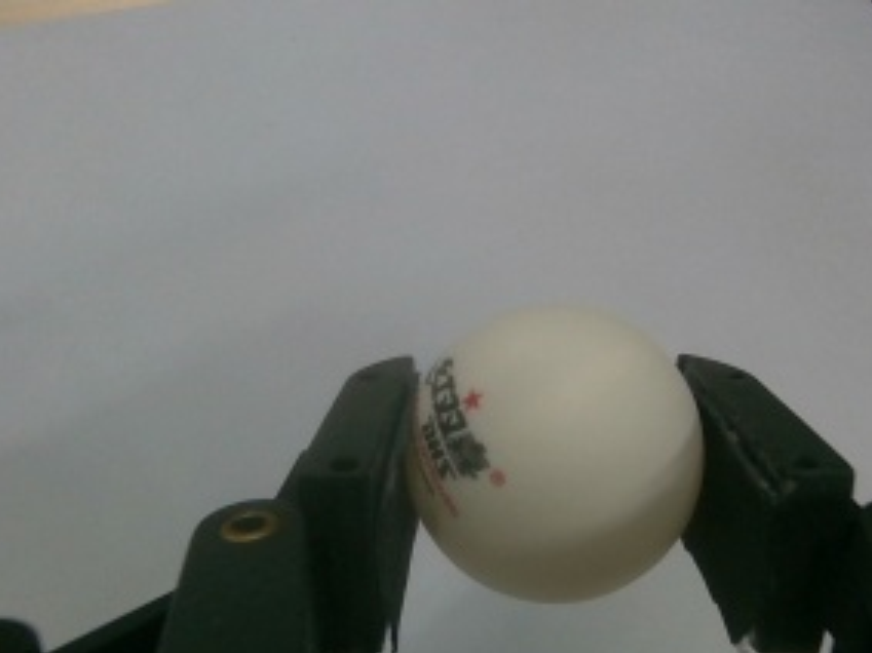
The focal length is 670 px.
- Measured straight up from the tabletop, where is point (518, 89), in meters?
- ~0.000 meters
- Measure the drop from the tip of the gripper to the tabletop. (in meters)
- ~0.093 meters
